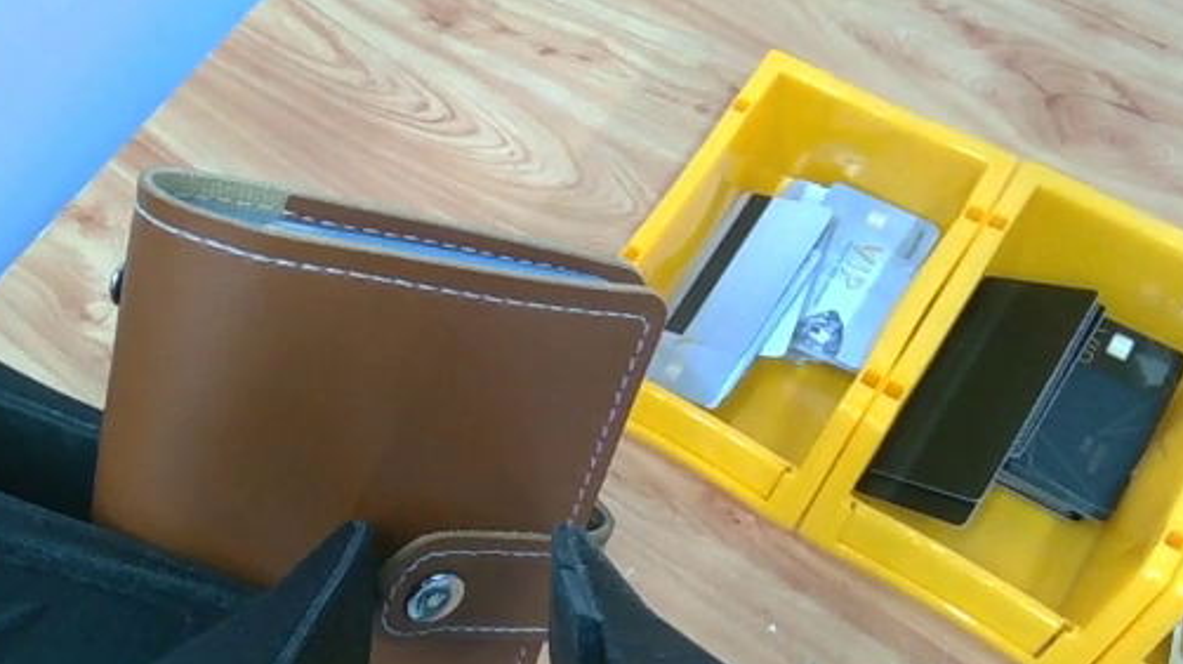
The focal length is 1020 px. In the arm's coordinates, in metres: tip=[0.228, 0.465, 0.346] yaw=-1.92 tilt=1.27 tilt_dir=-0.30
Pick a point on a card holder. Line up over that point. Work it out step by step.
Card holder: at (378, 366)
Where the gripper would land: (465, 555)
Offset right in the picture ≈ -0.007 m
Offset up in the picture ≈ 0.018 m
Picture right, in the arm's axes = (cos(yaw), sin(yaw)) = (cos(-1.92), sin(-1.92)) = (-0.342, -0.940)
Picture up, in the arm's axes = (-sin(yaw), cos(yaw)) = (0.940, -0.342)
Move = offset right × picture right + offset up × picture up = -0.007 × (-0.342, -0.940) + 0.018 × (0.940, -0.342) = (0.019, 0.000) m
Target = tip + move = (0.228, 0.465) + (0.019, 0.000) = (0.247, 0.465) m
Distance to move = √(0.019² + 0.000²) = 0.019 m
Lined up already (within 0.02 m)? 0.019 < 0.02, so yes
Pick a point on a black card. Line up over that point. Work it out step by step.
Black card: at (1023, 326)
Where the gripper would land: (465, 555)
Offset right in the picture ≈ 0.194 m
Offset up in the picture ≈ 0.176 m
Picture right, in the arm's axes = (cos(yaw), sin(yaw)) = (cos(-1.92), sin(-1.92)) = (-0.342, -0.940)
Picture up, in the arm's axes = (-sin(yaw), cos(yaw)) = (0.940, -0.342)
Move = offset right × picture right + offset up × picture up = 0.194 × (-0.342, -0.940) + 0.176 × (0.940, -0.342) = (0.099, -0.243) m
Target = tip + move = (0.228, 0.465) + (0.099, -0.243) = (0.327, 0.222) m
Distance to move = √(0.099² + (-0.243)²) = 0.262 m
Lined up already (within 0.02 m)? 0.262 ≥ 0.02, so no
